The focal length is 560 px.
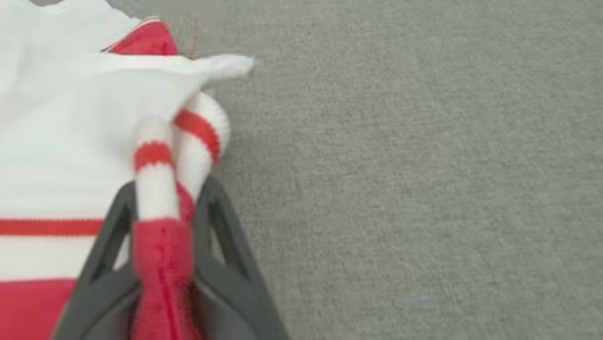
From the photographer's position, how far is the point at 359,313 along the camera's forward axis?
0.18m

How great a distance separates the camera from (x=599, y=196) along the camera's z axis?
0.710 ft

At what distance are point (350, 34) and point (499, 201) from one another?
0.13 meters

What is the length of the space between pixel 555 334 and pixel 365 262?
54 mm

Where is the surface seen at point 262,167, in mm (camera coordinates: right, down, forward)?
(-15, -1, 221)

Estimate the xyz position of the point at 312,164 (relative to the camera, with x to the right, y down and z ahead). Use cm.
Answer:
(0.4, -0.3, 22.3)

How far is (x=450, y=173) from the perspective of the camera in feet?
0.73

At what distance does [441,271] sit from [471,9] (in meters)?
0.18

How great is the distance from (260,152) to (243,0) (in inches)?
5.97

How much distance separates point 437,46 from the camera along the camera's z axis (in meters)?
0.29

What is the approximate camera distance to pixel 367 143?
232 millimetres

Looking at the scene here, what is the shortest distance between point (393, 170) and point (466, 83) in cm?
6.7

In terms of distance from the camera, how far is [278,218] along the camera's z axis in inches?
7.97

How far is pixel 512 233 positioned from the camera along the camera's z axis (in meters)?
0.20

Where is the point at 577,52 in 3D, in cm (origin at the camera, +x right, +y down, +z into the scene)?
(12.1, -5.3, 28.4)

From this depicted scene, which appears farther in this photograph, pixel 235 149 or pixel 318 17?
pixel 318 17

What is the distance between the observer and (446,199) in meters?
0.21

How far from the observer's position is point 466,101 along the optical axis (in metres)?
0.25

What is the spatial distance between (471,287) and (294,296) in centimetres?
5.3
